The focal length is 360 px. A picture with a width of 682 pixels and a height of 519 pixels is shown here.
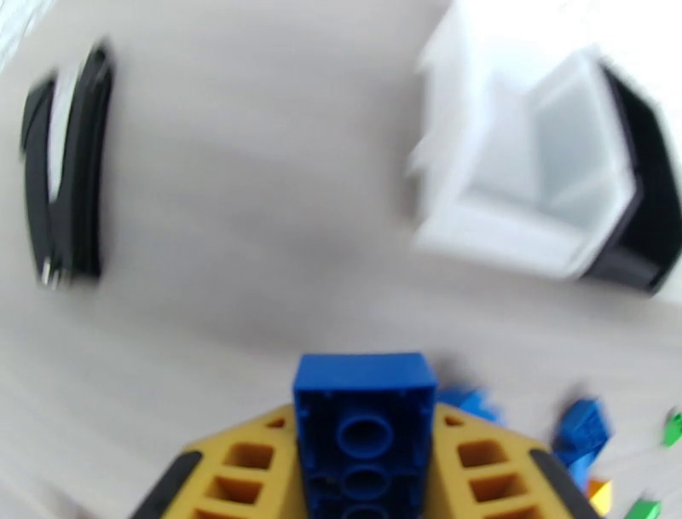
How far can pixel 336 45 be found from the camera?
230 mm

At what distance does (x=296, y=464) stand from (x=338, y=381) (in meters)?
0.020

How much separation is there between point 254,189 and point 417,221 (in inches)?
3.79

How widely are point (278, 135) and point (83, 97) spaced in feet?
0.424

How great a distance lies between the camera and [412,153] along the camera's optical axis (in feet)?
0.722

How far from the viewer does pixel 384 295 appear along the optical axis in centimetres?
19.4

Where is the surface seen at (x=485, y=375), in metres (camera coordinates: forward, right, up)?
(0.199, 0.078, -0.078)

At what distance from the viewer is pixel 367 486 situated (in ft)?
0.228

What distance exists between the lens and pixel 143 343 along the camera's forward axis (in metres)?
0.154

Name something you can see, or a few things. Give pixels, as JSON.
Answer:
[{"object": "blue lego", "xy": [365, 418]}]

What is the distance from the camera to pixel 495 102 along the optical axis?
10.01 inches

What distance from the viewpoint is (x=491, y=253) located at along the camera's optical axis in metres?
0.184

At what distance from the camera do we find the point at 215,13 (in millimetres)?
213

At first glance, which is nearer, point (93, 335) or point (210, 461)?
point (210, 461)

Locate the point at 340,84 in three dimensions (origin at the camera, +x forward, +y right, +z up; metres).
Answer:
(0.221, -0.012, 0.109)

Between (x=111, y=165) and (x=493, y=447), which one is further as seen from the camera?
(x=111, y=165)

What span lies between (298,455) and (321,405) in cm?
1.3

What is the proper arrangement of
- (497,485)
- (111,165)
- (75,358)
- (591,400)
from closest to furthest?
(497,485)
(75,358)
(111,165)
(591,400)
